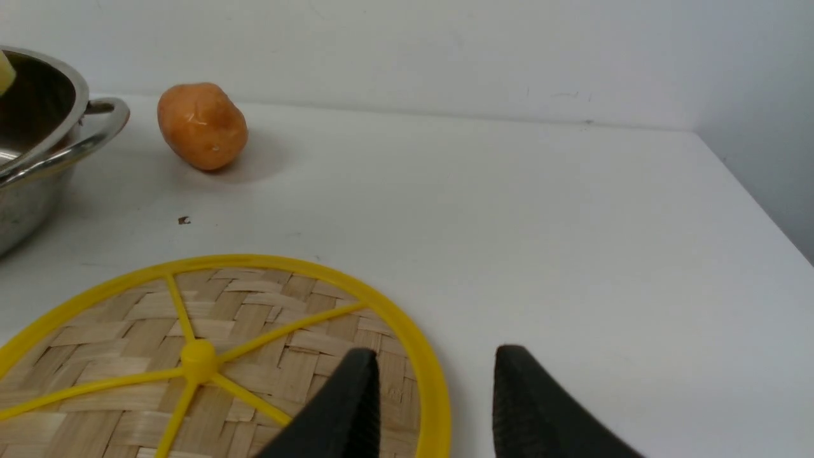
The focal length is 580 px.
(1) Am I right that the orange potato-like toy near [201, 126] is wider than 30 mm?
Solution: Yes
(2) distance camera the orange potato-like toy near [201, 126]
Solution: 0.416 m
